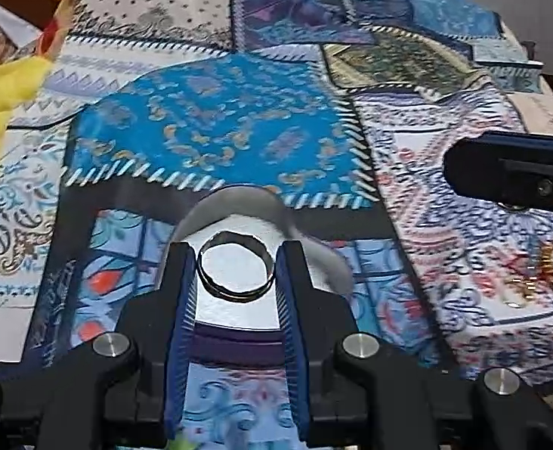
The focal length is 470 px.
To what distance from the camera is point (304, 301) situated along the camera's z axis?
99 millimetres

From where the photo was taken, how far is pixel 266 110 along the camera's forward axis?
36.9 cm

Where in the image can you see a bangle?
(237, 271)

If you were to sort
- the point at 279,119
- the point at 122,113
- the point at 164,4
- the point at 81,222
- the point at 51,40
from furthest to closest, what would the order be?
the point at 51,40 → the point at 164,4 → the point at 279,119 → the point at 122,113 → the point at 81,222

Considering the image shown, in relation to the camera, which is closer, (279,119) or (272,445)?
(272,445)

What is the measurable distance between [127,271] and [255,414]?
104mm

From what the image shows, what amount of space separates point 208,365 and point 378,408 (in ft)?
0.54

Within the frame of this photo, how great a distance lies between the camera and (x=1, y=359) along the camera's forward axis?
0.22 meters

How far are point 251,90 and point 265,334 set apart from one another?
0.887ft

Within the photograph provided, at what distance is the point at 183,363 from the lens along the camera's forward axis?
8.9 centimetres

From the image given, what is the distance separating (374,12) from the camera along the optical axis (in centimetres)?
72.5

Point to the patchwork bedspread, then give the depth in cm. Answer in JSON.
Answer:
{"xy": [214, 122], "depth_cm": 35.1}

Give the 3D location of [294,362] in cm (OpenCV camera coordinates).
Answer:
(0.4, 2.7, 8.9)

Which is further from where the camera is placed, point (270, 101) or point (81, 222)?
point (270, 101)

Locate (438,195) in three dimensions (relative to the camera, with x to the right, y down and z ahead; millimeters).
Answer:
(119, -18, 328)

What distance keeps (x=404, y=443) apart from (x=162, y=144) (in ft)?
0.91

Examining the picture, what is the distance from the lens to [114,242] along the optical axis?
252mm

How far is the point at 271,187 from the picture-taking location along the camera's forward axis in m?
0.32

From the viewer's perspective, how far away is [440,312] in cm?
23.2
